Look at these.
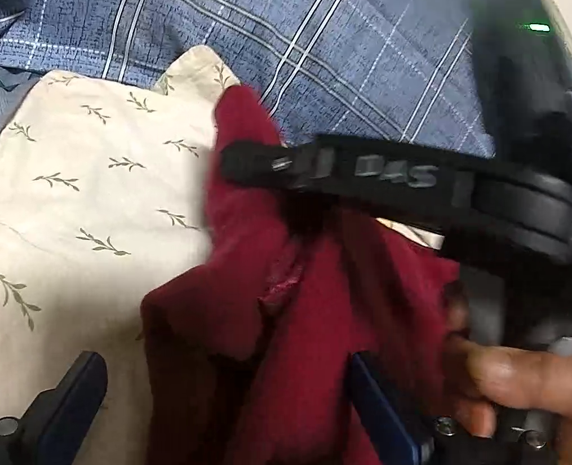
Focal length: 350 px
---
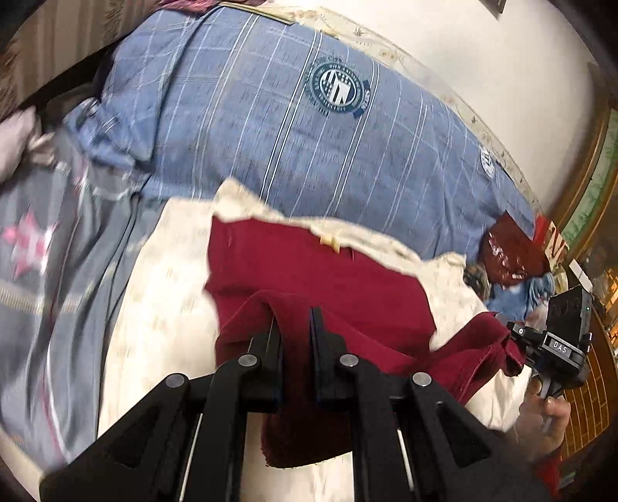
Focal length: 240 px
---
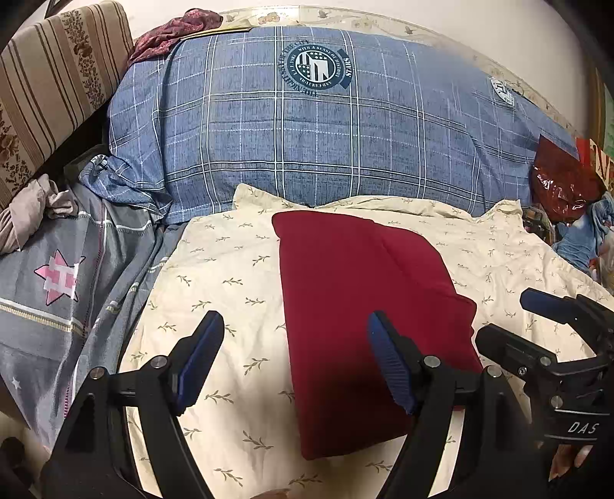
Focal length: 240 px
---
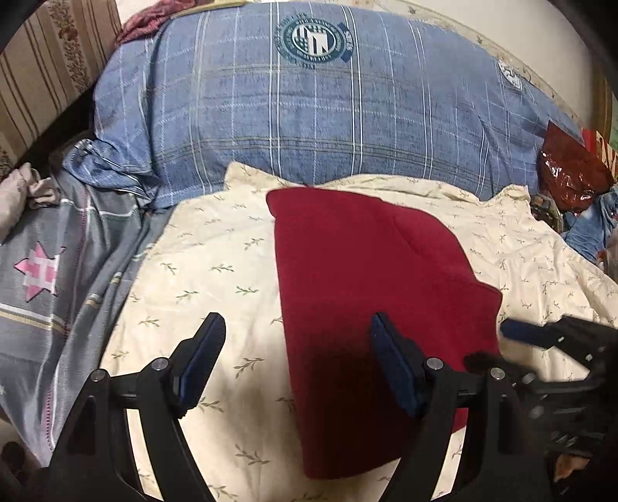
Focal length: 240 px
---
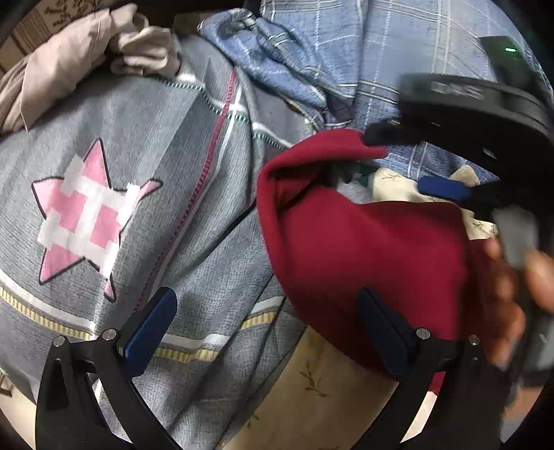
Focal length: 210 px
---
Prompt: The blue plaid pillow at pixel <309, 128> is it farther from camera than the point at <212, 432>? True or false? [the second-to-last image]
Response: True

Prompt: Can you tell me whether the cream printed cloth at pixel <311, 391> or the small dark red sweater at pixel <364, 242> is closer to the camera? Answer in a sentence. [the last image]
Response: It looks like the cream printed cloth is nearer.

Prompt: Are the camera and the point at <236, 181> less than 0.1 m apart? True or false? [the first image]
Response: False

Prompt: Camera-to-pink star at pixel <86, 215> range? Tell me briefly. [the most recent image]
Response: About 0.091 m.

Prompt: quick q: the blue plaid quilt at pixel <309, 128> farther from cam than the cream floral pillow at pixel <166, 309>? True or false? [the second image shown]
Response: True

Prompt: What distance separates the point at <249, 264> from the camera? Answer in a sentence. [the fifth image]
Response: Its depth is about 0.140 m.

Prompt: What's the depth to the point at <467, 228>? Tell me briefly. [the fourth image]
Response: About 0.317 m from the camera.

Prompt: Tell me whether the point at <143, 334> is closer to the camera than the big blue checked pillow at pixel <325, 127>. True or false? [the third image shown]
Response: True

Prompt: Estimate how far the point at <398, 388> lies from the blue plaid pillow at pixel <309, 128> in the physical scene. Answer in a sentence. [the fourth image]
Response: That's roughly 0.411 m.

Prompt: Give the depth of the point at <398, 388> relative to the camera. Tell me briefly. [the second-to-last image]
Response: 0.071 m or so.

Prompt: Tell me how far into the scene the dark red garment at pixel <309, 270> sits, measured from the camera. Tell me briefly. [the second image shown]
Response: Around 0.341 m.

